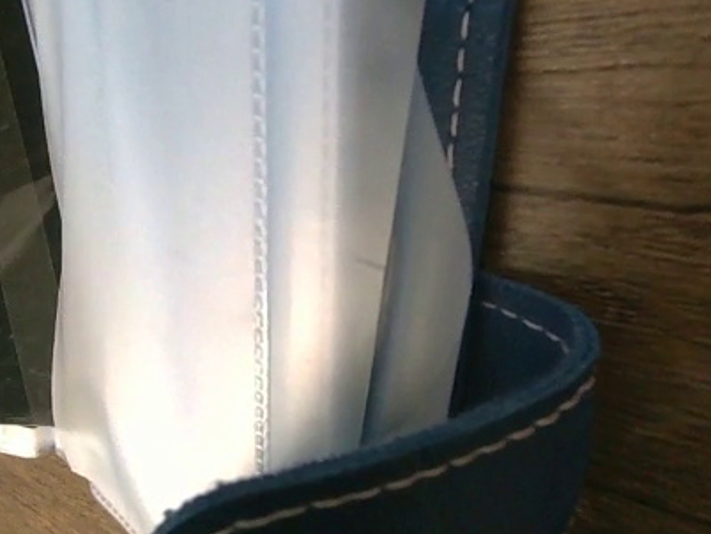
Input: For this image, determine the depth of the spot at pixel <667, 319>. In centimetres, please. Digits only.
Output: 6.6
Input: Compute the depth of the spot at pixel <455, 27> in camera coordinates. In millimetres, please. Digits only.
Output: 65
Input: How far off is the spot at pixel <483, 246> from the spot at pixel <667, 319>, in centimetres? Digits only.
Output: 1.9
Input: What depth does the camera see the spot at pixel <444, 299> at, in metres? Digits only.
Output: 0.072
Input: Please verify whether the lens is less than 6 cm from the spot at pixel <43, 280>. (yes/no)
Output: No
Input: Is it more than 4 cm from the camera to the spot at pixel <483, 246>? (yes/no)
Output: Yes
